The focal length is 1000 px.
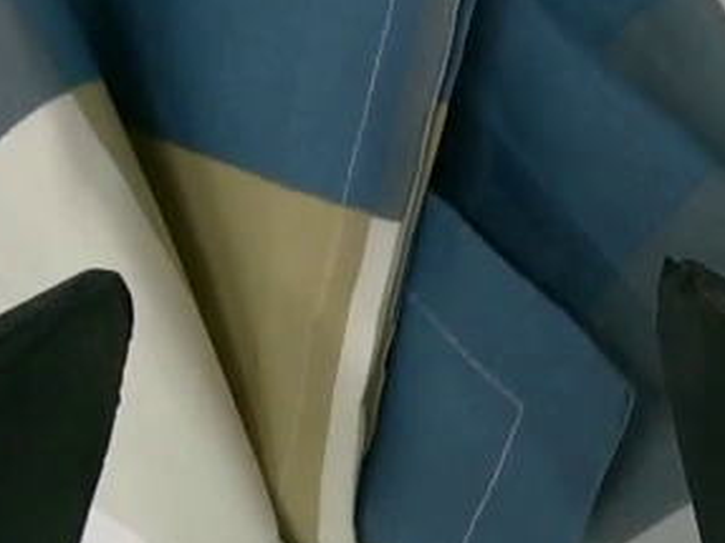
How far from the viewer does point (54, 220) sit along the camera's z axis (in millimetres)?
221

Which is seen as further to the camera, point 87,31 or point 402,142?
point 87,31

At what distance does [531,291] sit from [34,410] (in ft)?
0.308

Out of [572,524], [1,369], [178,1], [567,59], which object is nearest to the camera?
[1,369]

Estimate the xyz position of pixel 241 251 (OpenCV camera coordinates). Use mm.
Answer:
(-27, -5, 223)

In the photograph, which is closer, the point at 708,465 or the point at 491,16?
the point at 708,465

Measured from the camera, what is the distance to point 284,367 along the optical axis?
0.216 meters

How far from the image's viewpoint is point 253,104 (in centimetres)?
21.8

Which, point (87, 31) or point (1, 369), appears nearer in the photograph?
point (1, 369)

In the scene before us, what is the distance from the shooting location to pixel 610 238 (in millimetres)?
197

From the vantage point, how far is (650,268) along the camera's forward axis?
192 mm

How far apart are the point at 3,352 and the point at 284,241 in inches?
4.22

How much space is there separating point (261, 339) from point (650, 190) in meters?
0.088

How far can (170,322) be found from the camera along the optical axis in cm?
22.0

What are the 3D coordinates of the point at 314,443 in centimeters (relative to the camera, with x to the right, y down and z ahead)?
(-1.0, 3.5, 21.1)

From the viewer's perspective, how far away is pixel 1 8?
215 mm

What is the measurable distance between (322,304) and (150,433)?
0.052m

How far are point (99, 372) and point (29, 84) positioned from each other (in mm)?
99

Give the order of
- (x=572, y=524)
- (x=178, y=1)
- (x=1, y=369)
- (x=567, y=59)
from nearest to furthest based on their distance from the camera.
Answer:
(x=1, y=369), (x=572, y=524), (x=567, y=59), (x=178, y=1)

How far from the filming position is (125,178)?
220mm

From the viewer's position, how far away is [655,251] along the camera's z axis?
0.192 meters

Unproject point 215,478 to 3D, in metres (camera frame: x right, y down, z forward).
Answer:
(-0.031, 0.044, 0.224)

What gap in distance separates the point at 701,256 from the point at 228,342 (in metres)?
0.103
